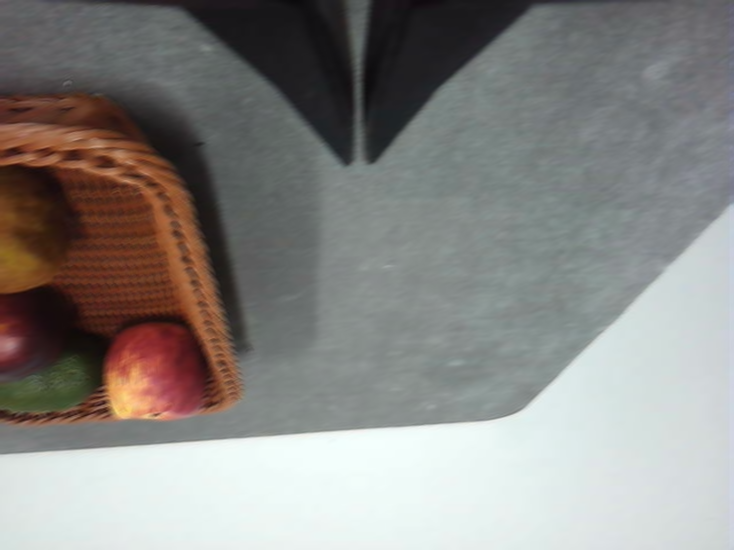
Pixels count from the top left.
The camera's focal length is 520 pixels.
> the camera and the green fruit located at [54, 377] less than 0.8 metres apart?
Yep.
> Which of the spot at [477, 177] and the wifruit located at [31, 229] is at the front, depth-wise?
Closer: the wifruit located at [31, 229]
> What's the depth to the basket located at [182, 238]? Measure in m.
Estimated at 0.237 metres.
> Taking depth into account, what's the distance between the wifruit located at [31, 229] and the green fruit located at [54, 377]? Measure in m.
That's roughly 0.161 metres.
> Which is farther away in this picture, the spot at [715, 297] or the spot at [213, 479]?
the spot at [715, 297]
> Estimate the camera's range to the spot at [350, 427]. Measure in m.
Close to 0.717 metres.
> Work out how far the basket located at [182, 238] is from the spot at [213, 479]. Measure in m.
Looks like 0.521 metres.
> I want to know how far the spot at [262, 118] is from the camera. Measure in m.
Estimated at 0.259 metres.
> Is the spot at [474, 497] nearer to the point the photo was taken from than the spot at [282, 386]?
Nope.
